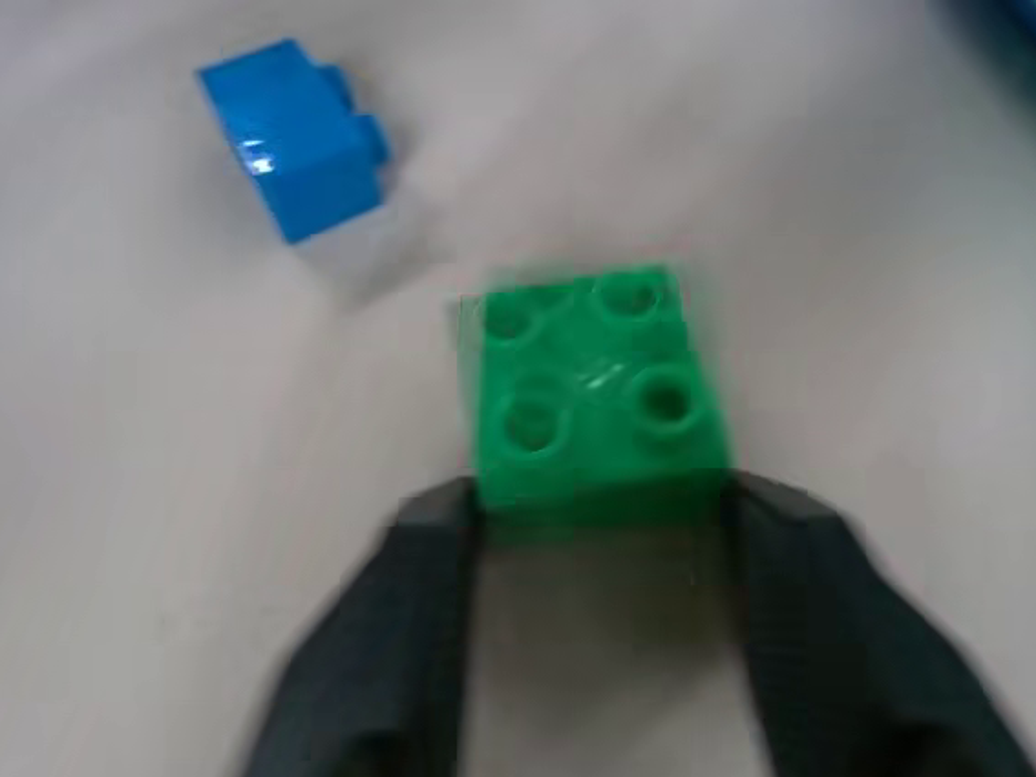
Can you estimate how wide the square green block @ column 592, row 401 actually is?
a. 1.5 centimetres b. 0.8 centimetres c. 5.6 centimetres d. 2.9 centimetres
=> d. 2.9 centimetres
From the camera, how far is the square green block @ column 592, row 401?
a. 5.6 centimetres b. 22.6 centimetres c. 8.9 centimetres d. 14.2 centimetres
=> c. 8.9 centimetres
